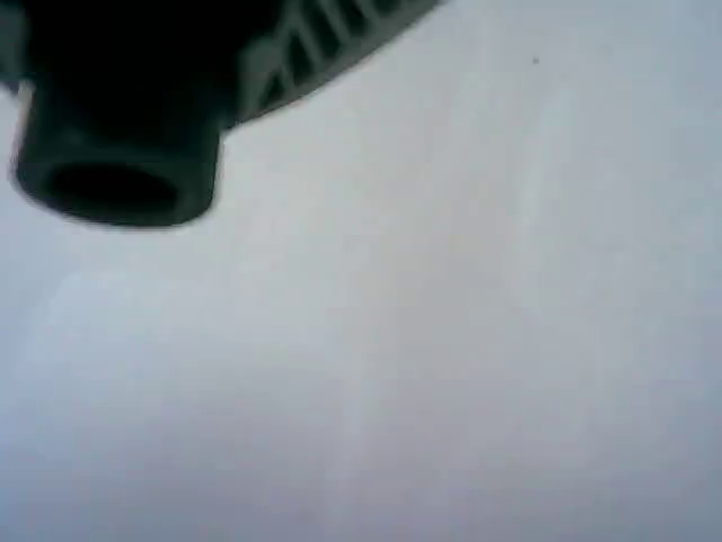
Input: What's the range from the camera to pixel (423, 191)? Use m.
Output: Approximately 0.198 meters.
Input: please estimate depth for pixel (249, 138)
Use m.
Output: Approximately 0.196 meters.
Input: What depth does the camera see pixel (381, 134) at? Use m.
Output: Approximately 0.194 meters.
